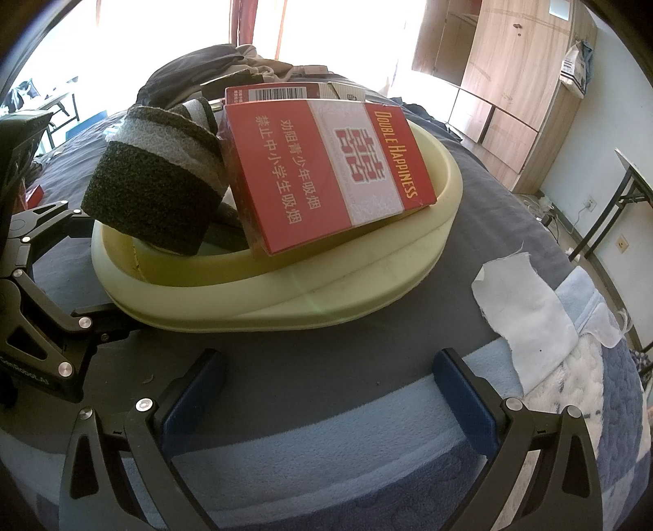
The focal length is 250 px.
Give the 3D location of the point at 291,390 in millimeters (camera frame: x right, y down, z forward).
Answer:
(-18, 54, 111)

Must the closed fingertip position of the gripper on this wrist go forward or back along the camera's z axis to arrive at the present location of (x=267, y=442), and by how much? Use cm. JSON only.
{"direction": "back", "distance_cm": 3.5}

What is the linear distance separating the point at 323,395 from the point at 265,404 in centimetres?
2.8

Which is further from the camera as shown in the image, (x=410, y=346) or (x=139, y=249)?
(x=410, y=346)

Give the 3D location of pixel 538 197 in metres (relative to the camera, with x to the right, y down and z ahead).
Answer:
(1.519, -0.580, 1.280)

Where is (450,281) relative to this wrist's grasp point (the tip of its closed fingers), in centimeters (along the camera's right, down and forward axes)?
(7.8, -3.4, 2.1)

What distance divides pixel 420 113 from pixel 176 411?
1892 mm

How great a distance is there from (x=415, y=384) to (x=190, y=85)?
0.588m

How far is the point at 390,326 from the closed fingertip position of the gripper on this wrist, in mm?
34

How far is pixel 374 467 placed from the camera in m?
0.088

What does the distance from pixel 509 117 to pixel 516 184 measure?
0.440 m

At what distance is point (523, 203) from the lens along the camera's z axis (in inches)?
46.21

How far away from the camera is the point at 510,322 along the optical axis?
12.8 cm

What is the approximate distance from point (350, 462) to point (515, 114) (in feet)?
5.812

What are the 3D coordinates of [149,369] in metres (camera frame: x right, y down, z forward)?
(-0.097, 0.050, 0.105)

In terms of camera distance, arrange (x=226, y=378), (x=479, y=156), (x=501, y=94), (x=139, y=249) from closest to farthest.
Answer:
(x=139, y=249), (x=226, y=378), (x=501, y=94), (x=479, y=156)

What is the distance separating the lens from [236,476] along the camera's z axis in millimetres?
82

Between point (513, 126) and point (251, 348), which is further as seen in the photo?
point (513, 126)

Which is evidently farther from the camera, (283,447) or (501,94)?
(501,94)

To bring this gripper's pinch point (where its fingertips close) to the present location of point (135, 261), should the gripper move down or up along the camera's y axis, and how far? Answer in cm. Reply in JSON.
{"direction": "up", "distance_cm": 4.4}

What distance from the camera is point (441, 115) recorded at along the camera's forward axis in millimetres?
1517

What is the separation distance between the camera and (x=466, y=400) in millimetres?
79

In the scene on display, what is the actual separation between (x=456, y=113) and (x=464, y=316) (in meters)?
1.933

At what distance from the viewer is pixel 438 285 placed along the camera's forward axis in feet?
0.487

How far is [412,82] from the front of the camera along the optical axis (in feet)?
5.025

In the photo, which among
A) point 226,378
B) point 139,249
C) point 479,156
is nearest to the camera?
point 139,249

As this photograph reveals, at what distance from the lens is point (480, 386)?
0.257 ft
